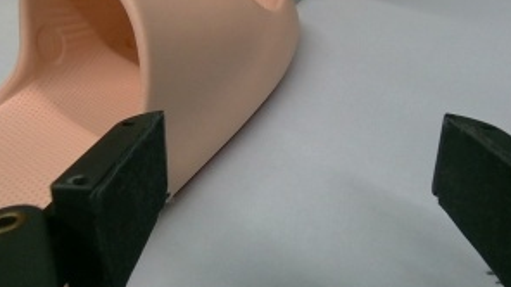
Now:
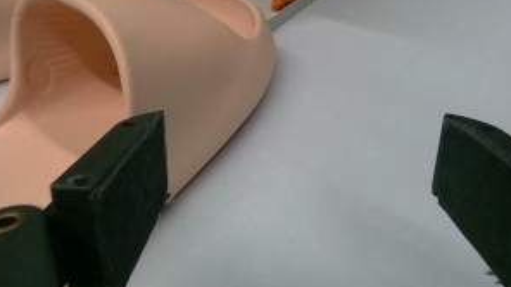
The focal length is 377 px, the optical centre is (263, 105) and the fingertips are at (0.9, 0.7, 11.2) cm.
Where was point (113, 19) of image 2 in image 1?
out of view
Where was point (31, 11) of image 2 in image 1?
out of view
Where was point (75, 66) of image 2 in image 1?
[87, 36]
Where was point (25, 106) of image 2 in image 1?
[35, 77]
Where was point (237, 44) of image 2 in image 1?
[260, 16]
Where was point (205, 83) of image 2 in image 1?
[227, 57]
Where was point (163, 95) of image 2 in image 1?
[182, 70]
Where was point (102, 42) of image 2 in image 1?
[119, 11]
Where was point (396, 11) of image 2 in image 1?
out of view
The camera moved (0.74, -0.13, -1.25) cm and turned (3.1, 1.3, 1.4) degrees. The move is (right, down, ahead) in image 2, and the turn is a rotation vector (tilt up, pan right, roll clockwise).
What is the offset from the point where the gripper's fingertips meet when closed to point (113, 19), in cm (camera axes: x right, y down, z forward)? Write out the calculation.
Same point in image 1: out of view, so can't triangulate
Depth ~ 14.9 cm
Right of the camera = (x - centre x) * depth / focal length = (113 - 263) * 14.9 / 377 = -5.9 cm
Down from the camera = (y - centre y) * depth / focal length = (19 - 105) * 14.9 / 377 = -3.4 cm
Offset = (right, down, depth) - fingertips = (-5.9, -3.4, 14.9) - (0.9, 0.7, 11.2) = (-6.8, -4.1, 3.7) cm
Between the fingers? no
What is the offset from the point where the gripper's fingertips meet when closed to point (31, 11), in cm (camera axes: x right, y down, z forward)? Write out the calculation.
Same point in image 1: out of view, so can't triangulate
Depth ~ 17.1 cm
Right of the camera = (x - centre x) * depth / focal length = (31 - 263) * 17.1 / 377 = -10.5 cm
Down from the camera = (y - centre y) * depth / focal length = (11 - 105) * 17.1 / 377 = -4.3 cm
Offset = (right, down, depth) - fingertips = (-10.5, -4.3, 17.1) - (0.9, 0.7, 11.2) = (-11.4, -5.0, 5.9) cm
Between the fingers? no
